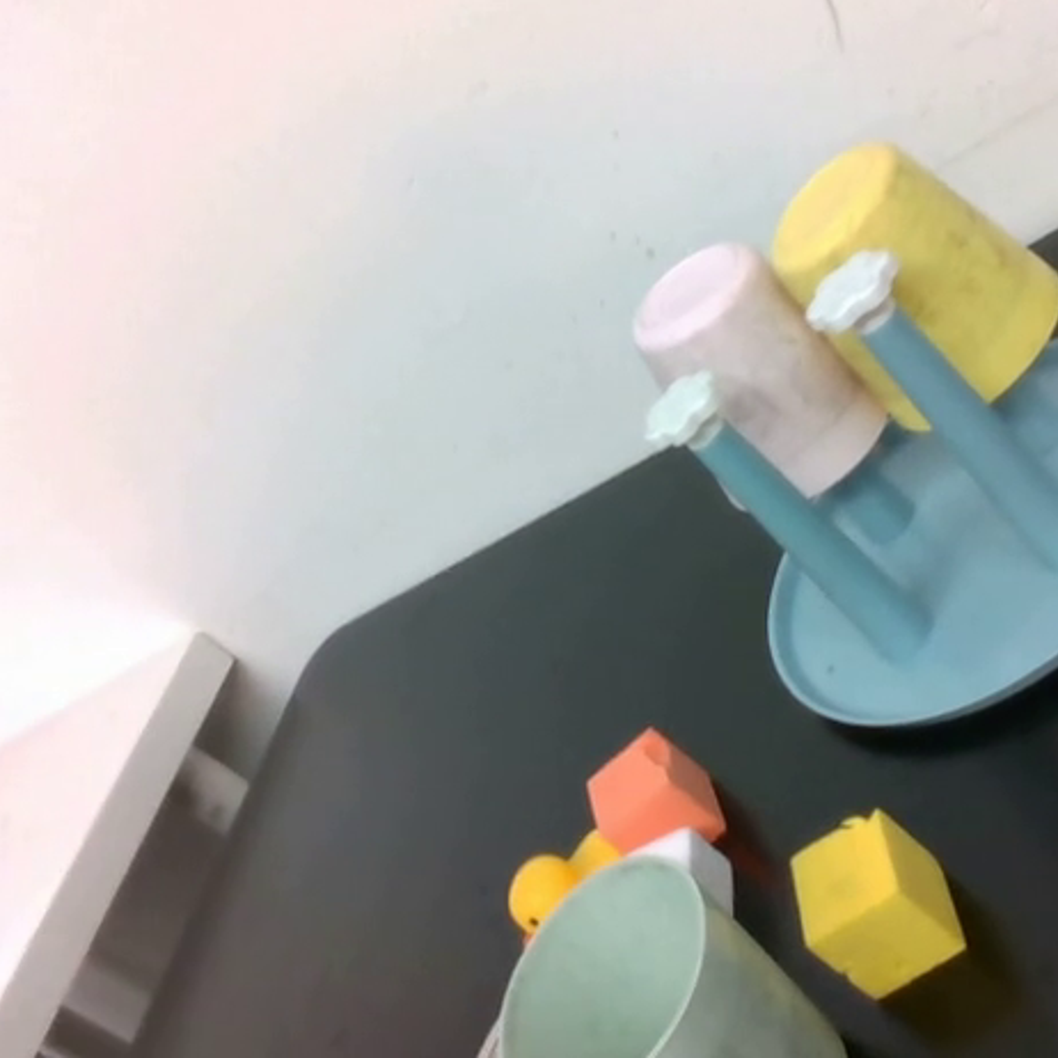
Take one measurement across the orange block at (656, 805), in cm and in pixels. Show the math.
Actual size ≈ 4.4 cm
Endpoints: (613, 843), (699, 768)
Size in the image = √((699 − 613)² + (843 − 768)²) = 114 px
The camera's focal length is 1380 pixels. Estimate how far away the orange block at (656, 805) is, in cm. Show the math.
Depth = focal length × actual size ÷ size in the image = 1380 × 4.4 ÷ 114 = 53.3 cm
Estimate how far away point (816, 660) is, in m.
0.53
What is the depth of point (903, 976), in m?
0.41
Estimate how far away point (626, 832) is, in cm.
51.3
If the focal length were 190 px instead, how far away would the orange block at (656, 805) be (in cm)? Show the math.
Depth = focal length × actual size ÷ size in the image = 190 × 4.4 ÷ 114 = 7.3 cm
